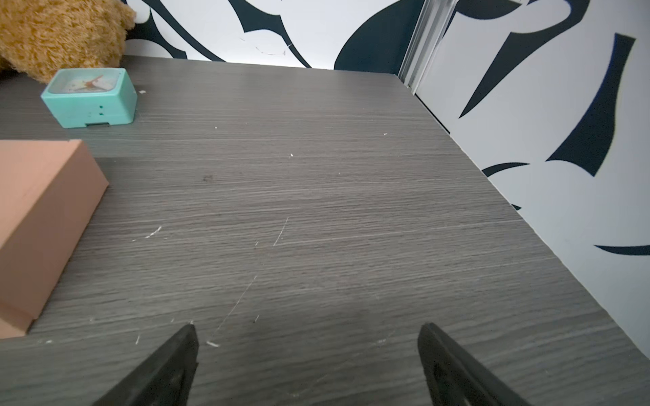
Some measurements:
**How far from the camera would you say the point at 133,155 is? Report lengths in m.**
It's 0.213 m away.

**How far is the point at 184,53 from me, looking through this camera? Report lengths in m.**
0.391 m from the camera.

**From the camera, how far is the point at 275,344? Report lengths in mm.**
Somewhere near 132 mm.

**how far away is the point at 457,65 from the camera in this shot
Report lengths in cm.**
It's roughly 37.3 cm from the lens.

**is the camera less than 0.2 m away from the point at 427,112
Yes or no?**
No

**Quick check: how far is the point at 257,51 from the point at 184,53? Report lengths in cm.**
12.3 cm

